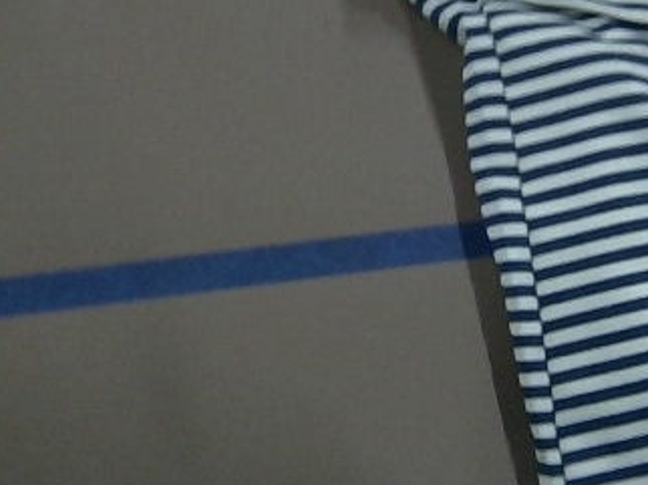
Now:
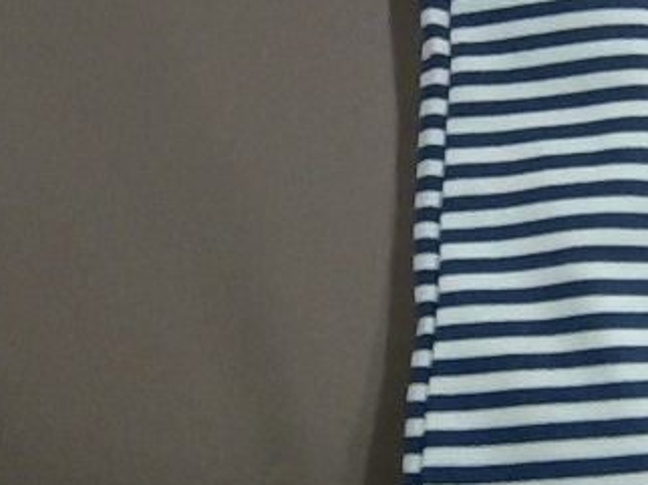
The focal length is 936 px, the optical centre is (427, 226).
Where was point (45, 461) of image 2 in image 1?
out of view
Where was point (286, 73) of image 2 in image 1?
out of view
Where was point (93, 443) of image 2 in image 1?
out of view
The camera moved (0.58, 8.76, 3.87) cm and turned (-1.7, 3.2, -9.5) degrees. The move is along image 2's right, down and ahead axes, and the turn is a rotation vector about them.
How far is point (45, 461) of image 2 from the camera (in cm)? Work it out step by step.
In image 1: out of view, so can't triangulate
Estimated depth: about 16.2 cm
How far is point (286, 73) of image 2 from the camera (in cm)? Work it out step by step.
In image 1: out of view, so can't triangulate
Estimated depth: about 18.9 cm
